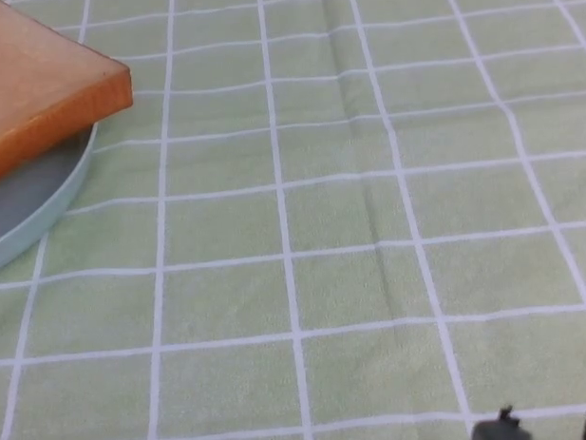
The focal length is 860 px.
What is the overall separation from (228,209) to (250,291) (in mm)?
47

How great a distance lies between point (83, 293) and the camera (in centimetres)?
31.1

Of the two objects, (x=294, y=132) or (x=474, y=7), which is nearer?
(x=294, y=132)

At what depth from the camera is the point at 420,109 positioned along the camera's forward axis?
380 millimetres

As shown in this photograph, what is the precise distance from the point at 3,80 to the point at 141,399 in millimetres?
158

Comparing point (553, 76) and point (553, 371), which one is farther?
point (553, 76)

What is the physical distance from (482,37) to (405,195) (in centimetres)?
11.9

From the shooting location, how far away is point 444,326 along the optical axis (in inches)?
11.28

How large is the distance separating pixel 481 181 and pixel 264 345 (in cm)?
11.3

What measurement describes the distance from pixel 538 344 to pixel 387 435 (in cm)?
5.9

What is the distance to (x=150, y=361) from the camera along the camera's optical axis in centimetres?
28.4

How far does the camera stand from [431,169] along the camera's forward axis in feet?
1.143

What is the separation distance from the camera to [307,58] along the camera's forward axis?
16.54 inches

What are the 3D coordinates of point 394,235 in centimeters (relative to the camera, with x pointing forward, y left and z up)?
(32.1, -3.7, -0.6)

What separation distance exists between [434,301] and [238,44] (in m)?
0.197

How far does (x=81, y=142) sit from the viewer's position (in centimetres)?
36.0

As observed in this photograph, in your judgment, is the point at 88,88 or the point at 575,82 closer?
the point at 88,88

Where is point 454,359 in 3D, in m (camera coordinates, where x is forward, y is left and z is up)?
(0.277, -0.051, -0.044)

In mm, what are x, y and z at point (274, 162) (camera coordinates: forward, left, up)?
(360, 8, 24)

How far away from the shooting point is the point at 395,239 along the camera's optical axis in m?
0.320

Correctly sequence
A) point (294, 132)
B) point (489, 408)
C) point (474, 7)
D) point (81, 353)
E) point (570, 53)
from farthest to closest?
point (474, 7)
point (570, 53)
point (294, 132)
point (81, 353)
point (489, 408)

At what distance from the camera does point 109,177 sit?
1.187 feet

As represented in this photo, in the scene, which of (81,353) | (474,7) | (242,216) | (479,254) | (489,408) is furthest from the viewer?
(474,7)
